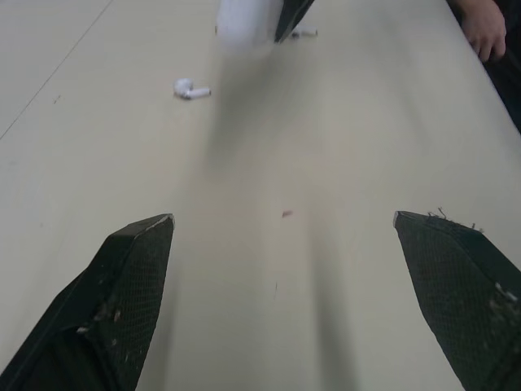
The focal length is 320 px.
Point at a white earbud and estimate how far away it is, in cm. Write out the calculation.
Pixel: (183, 87)
Edges: (173, 89), (209, 89)
Span in the image = 209 - 173 = 36 px
Actual span ≈ 3.0 cm
Depth = focal length × actual span / span in the image = 320 × 3.0 / 36 = 26.7 cm
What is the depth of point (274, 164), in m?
0.219
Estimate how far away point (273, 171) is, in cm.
21.6
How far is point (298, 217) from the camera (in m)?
0.195
